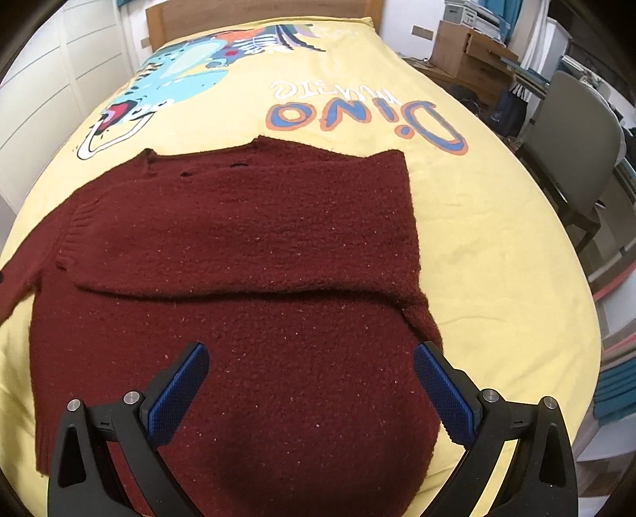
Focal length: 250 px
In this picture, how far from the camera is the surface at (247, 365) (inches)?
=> approximately 6.6 in
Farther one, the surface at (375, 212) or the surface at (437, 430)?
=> the surface at (375, 212)
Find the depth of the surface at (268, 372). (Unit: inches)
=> approximately 6.5 in
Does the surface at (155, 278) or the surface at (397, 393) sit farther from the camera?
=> the surface at (155, 278)
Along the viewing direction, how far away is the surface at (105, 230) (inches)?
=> approximately 8.2 in
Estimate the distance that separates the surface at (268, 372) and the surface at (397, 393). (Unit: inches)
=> approximately 3.8 in
